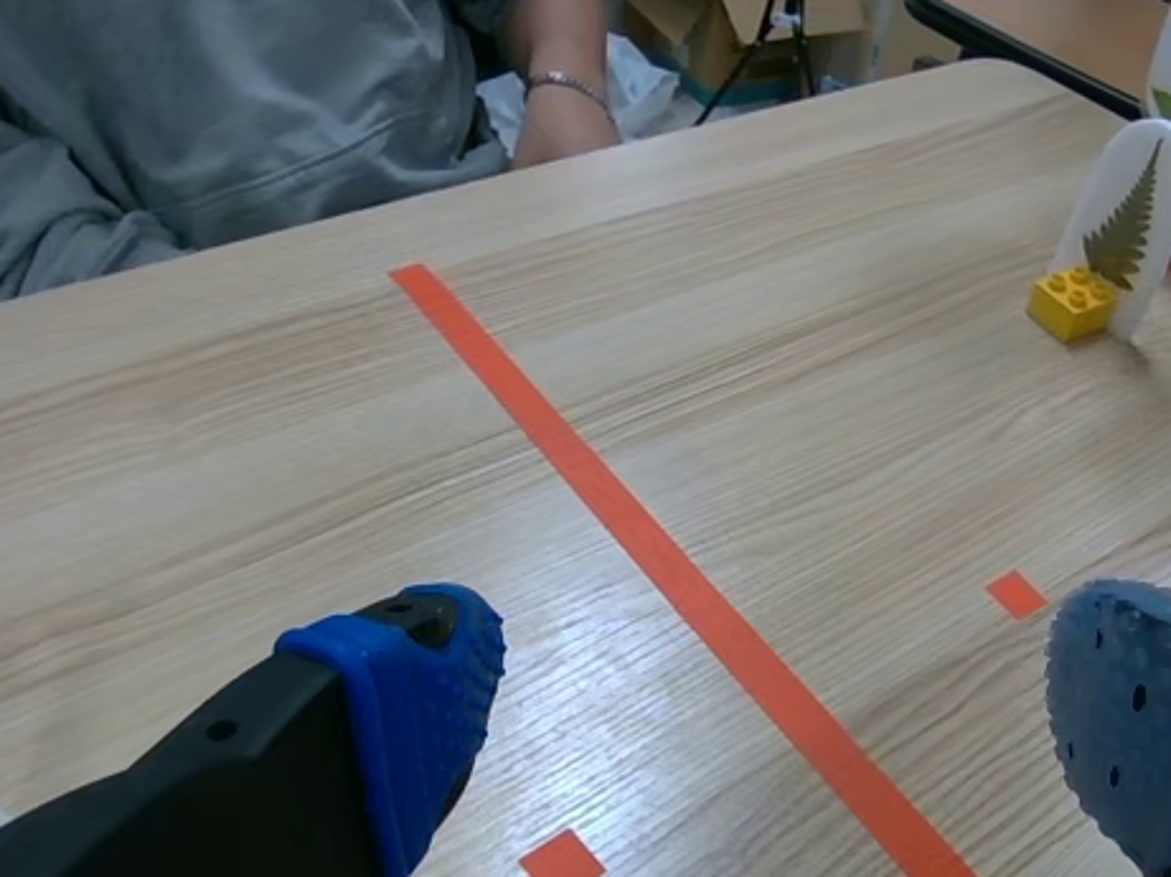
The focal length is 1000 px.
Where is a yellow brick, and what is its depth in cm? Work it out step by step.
Position in the image: (1070, 301)
Opposite edges: (1040, 282), (1106, 325)
Size in pixels = sqrt((1106 - 1040)^2 + (325 - 282)^2) = 79 px
True size ≈ 4.3 cm
Distance from the camera = focal length * true size / size in pixels = 1000 * 4.3 / 79 = 54.4 cm
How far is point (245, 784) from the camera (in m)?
0.084
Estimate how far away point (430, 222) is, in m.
0.554
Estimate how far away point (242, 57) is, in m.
0.636
